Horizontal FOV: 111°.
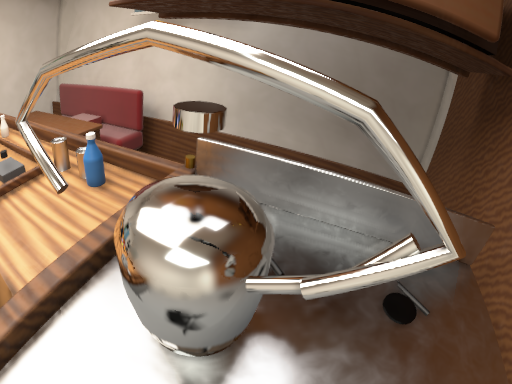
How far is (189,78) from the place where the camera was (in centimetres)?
225.4

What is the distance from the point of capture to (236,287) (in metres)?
0.268

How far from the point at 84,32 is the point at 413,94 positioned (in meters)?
3.588

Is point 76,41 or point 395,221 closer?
point 395,221

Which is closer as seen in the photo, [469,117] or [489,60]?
[489,60]

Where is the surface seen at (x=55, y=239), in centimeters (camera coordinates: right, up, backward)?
(-52.1, -12.3, -54.3)

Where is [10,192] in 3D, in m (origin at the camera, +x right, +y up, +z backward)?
(-0.868, -0.002, -0.651)

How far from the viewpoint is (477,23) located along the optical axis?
482mm

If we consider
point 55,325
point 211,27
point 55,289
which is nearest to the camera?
point 55,325

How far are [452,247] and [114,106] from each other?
2756mm

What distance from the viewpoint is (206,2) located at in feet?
2.998

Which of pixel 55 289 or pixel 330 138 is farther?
pixel 330 138

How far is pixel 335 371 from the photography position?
35.8 centimetres

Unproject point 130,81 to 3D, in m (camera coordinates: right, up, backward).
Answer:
(-1.350, 1.188, -2.457)

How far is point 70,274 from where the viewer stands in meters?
0.393

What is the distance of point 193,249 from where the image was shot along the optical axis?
0.824 ft

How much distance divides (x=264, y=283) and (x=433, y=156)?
1817 millimetres

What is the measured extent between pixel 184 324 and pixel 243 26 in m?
2.231

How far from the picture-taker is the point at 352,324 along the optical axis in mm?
448

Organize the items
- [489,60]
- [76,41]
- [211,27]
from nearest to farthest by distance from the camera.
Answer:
[489,60] < [211,27] < [76,41]

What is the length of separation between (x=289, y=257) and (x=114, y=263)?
0.391m

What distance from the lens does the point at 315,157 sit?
2091 mm

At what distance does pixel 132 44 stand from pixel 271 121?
2.122m
